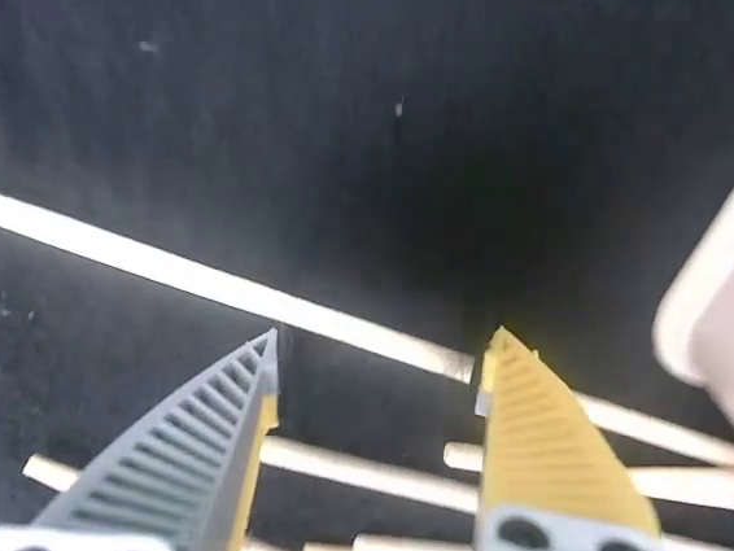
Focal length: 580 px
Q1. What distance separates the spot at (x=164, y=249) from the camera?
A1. approximately 120 millimeters

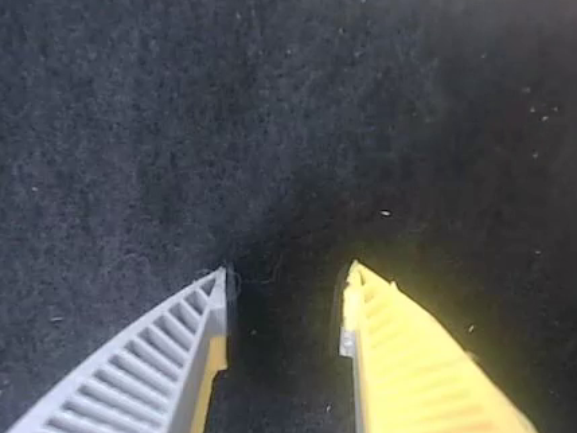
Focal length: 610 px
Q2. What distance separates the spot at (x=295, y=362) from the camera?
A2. approximately 105 millimeters

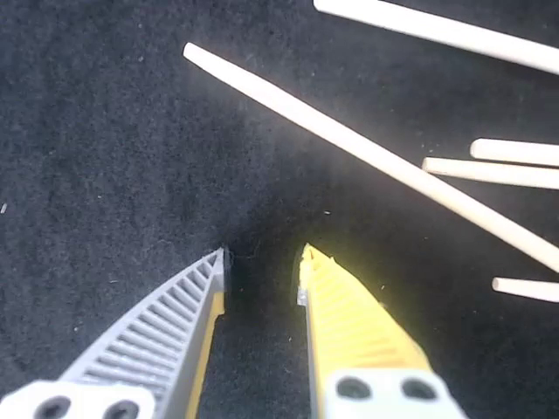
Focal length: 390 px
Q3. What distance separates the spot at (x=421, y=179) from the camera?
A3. approximately 95 millimeters

